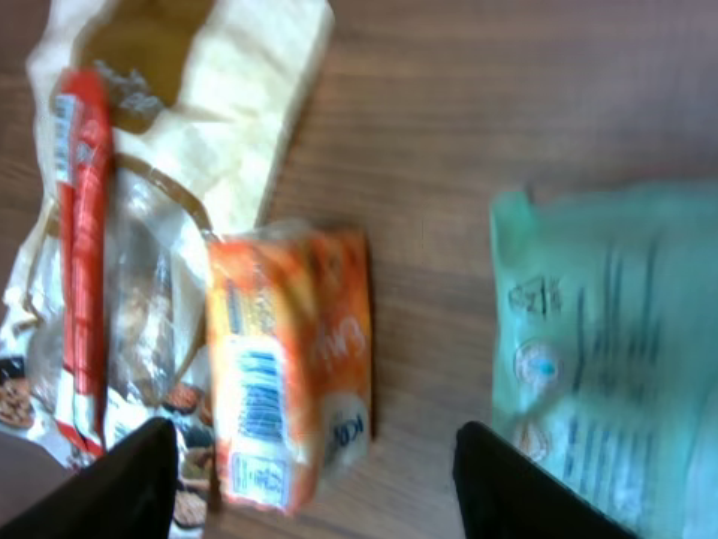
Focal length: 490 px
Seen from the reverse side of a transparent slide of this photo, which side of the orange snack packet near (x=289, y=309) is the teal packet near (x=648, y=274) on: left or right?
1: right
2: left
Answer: 2
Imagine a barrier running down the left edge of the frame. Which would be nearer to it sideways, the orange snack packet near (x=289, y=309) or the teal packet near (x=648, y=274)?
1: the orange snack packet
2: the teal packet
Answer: 1
